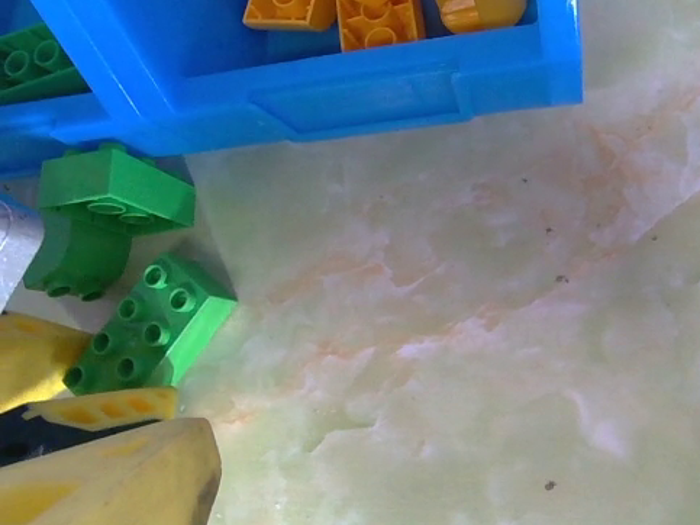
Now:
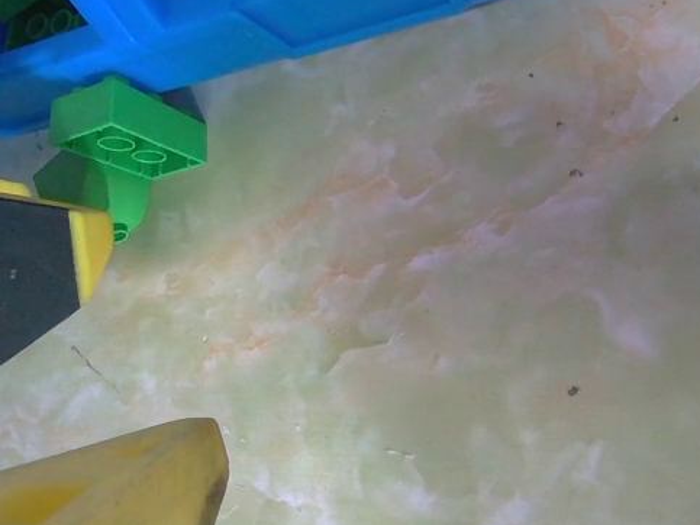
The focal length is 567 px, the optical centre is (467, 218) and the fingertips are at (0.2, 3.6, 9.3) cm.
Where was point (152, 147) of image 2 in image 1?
[141, 212]
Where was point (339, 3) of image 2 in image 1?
[354, 105]
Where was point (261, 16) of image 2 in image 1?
[276, 109]
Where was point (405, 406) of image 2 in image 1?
[387, 490]
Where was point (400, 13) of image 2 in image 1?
[410, 117]
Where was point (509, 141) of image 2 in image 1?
[501, 241]
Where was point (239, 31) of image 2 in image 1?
[252, 119]
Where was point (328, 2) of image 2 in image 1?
[343, 103]
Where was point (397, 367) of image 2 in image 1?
[382, 451]
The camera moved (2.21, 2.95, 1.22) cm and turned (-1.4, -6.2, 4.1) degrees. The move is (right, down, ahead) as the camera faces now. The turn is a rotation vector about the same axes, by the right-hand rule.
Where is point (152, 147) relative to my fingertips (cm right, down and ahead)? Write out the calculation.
In image 1: (141, 212)
Lens distortion: small
With the camera's turn undone = (141, 212) rotated by (1.4, 6.2, -4.1) degrees = (218, 219)
Disparity in y = 219 − 147 = 72 px
Pixels from centre = 219 − 218 = 1 px
Depth = (focal length × move down − pixels from centre × move ahead) ÷ disparity = (567 × 2.95 − 1 × 1.22) ÷ 72 = (1672.65 − 1.22) ÷ 72 = 1671.43 ÷ 72 = 23.2 cm
Right of the camera ≈ -13.1 cm
Down from the camera ≈ -2.9 cm
From the fingertips = (right, down, depth) − fingertips = (-13.1, -2.9, 23.2) − (0.2, 3.6, 9.3) = (-13.3, -6.5, 13.9) cm
Would closing now pinch that exact spot? no
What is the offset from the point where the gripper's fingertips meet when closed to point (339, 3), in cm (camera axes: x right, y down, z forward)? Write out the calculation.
In image 1: (354, 105)
Lens distortion: small
With the camera's turn undone = (354, 105) rotated by (1.4, 6.2, -4.1) degrees = (408, 99)
Disparity in y = 99 − 3 = 96 px
Pixels from centre = 99 − 218 = -119 px
Depth = (focal length × move down − pixels from centre × move ahead) ÷ disparity = (567 × 2.95 − (-119) × 1.22) ÷ 96 = (1672.65 − (-145.18)) ÷ 96 = 1817.83 ÷ 96 = 18.9 cm
Right of the camera = (x − centre x) × depth ÷ focal length = (339 − 467) × 18.9 ÷ 567 = -4.3 cm
Down from the camera = (y − centre y) × depth ÷ focal length = (3 − 218) × 18.9 ÷ 567 = -7.2 cm
From the fingertips = (right, down, depth) − fingertips = (-4.3, -7.2, 18.9) − (0.2, 3.6, 9.3) = (-4.5, -10.8, 9.6) cm
Would closing now pinch that exact spot? no
